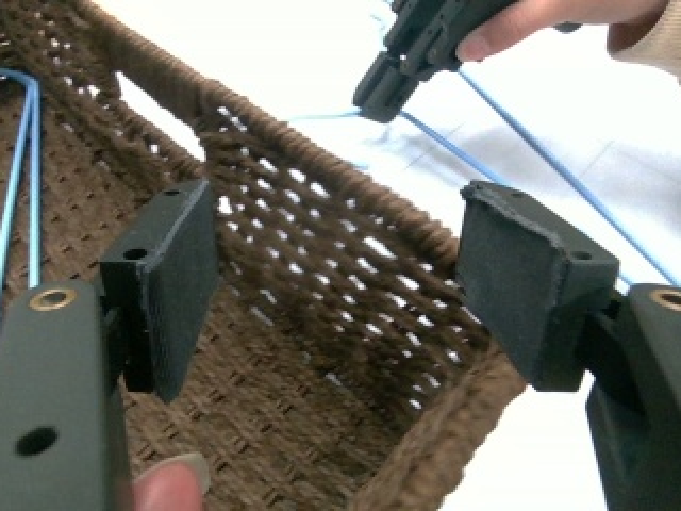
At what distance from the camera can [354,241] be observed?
163 millimetres

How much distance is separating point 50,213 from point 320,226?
187 mm

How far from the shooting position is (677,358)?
64mm

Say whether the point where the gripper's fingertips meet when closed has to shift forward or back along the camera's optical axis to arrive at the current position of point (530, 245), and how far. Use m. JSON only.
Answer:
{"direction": "back", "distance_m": 0.019}

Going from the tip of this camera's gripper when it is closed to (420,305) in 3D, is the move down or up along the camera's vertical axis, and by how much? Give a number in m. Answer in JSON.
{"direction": "down", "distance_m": 0.021}

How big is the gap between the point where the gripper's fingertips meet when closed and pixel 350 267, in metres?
0.064

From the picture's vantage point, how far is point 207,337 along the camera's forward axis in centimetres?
22.9

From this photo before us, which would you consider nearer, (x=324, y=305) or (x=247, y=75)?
(x=324, y=305)

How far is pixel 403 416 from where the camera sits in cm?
20.4

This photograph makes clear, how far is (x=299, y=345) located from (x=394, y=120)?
208 millimetres

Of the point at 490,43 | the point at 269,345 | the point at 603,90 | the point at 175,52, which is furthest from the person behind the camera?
the point at 603,90

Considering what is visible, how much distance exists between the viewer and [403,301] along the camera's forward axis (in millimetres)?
161

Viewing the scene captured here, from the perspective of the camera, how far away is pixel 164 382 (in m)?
0.082

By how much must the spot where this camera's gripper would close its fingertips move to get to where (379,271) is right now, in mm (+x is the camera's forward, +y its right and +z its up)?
(54, 17, -10)

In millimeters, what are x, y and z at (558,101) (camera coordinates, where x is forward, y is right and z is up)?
(405, 184, 131)

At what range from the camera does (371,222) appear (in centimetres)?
15.1

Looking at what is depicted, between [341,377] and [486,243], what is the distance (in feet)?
0.453

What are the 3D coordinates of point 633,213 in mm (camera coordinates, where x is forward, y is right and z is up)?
(332, 201, 29)

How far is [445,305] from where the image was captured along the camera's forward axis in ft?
0.485

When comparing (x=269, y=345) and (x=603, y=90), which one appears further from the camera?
(x=603, y=90)

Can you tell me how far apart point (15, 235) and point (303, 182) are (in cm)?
19.1

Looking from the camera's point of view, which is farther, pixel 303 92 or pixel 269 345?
pixel 303 92

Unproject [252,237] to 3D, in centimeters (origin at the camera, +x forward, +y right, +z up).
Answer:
(20.7, -4.0, 0.8)

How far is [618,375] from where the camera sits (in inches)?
2.97

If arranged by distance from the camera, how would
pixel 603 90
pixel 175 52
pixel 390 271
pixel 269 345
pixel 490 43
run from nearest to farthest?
pixel 390 271, pixel 269 345, pixel 490 43, pixel 175 52, pixel 603 90

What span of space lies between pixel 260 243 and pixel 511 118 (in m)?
0.269

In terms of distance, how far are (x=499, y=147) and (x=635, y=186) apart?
0.099 meters
